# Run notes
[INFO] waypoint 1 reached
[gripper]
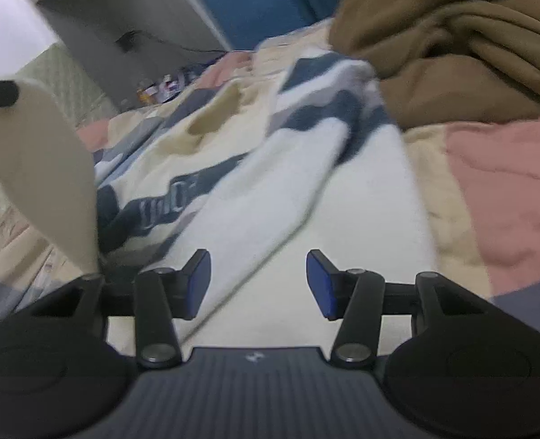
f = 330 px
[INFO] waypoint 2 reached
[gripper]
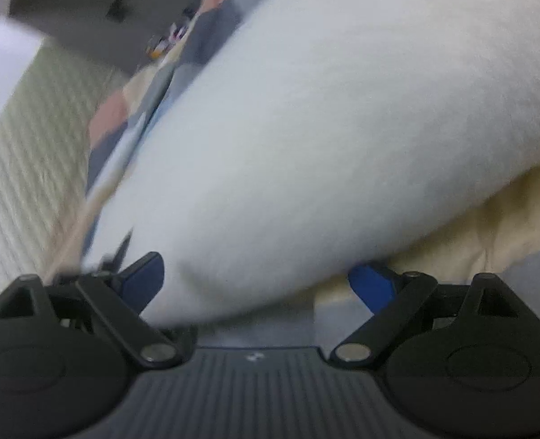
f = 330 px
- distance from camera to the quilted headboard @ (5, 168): 32 inches.
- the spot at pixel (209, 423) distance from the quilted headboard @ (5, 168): 45 inches.
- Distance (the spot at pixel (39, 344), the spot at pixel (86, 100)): 50 inches.
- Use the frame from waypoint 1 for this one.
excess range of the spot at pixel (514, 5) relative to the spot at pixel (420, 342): 8 inches.
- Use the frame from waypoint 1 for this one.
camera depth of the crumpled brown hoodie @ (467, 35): 12 inches.
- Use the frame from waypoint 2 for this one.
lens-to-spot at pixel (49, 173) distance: 36 inches.
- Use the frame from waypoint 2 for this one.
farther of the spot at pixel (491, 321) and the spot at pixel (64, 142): The spot at pixel (64, 142).
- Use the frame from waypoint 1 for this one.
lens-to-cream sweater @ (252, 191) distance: 14 inches.
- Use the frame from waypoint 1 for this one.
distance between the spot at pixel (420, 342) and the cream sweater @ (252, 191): 12 inches.
